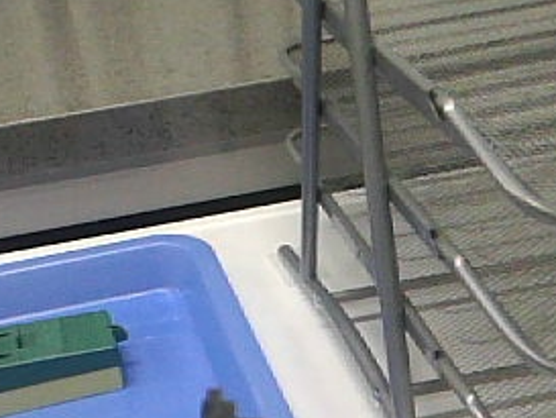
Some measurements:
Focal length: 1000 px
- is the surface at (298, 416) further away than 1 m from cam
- nope
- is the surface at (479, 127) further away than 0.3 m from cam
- yep
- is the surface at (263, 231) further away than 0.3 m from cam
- yep
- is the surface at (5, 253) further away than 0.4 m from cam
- yep
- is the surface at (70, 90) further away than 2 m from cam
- nope
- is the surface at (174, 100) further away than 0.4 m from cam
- yep
